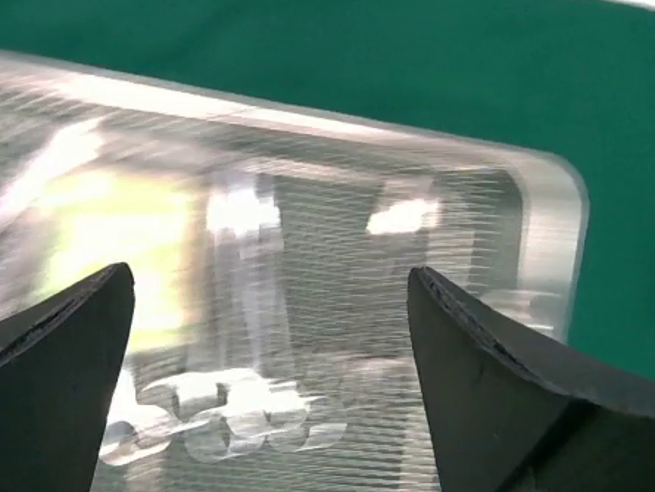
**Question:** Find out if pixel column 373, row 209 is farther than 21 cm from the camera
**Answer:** yep

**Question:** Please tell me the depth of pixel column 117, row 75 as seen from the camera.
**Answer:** 29.7 cm

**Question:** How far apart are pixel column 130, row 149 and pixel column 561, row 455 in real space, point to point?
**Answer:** 27.5 cm

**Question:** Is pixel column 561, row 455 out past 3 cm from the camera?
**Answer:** yep

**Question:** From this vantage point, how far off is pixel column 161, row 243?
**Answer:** 30.7 cm

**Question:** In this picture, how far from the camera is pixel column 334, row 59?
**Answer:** 32.0 cm

